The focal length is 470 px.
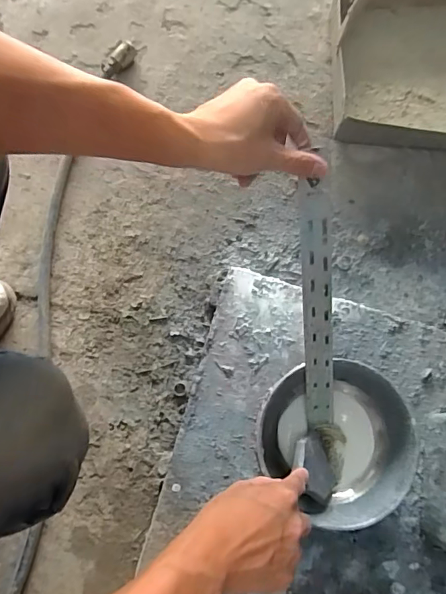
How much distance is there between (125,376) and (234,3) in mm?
629

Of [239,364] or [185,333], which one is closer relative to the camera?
[239,364]

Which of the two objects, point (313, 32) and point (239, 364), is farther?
point (313, 32)

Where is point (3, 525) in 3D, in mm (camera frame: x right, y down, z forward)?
(-152, 160, 334)

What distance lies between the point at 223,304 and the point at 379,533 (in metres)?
0.331

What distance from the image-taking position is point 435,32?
761mm

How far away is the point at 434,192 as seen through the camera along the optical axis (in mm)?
707

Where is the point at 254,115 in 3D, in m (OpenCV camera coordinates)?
(0.026, -0.141, 0.362)

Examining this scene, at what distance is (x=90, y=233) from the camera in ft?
2.309

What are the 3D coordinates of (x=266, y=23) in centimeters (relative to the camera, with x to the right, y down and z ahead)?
(7.4, -45.4, 77.5)

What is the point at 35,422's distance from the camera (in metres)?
0.320

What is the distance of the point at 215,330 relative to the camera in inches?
23.69

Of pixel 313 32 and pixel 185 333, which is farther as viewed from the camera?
pixel 313 32

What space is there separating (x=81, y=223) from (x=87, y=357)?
0.201 m

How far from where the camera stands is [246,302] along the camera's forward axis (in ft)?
1.992

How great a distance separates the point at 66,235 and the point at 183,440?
1.144ft

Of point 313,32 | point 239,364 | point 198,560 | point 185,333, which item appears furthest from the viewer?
point 313,32

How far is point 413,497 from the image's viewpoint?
0.548 metres

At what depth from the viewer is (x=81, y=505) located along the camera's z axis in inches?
23.75

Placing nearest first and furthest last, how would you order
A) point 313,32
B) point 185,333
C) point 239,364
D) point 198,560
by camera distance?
point 198,560 → point 239,364 → point 185,333 → point 313,32

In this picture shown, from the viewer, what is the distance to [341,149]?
28.24 inches

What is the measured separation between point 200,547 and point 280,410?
216 millimetres

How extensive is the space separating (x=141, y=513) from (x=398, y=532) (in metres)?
0.316
